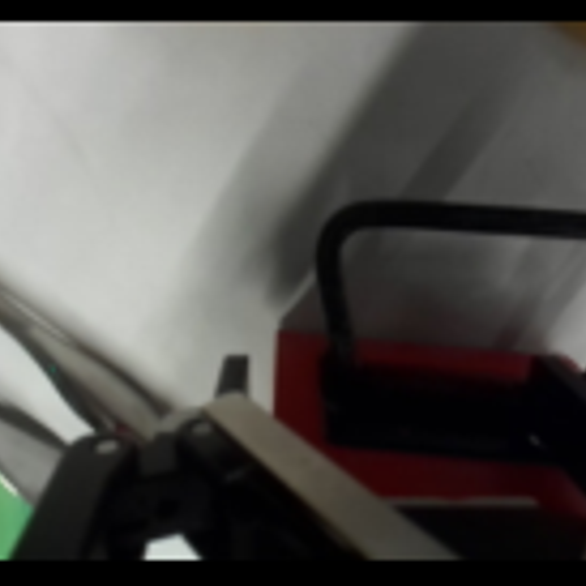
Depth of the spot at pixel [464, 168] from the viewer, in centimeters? about 18.3 cm
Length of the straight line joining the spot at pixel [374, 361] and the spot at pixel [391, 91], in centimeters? about 9.0 cm
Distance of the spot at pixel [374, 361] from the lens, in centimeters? about 17.6 cm
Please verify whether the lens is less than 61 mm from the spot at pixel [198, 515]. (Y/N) N
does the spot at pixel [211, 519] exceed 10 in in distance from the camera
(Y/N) N
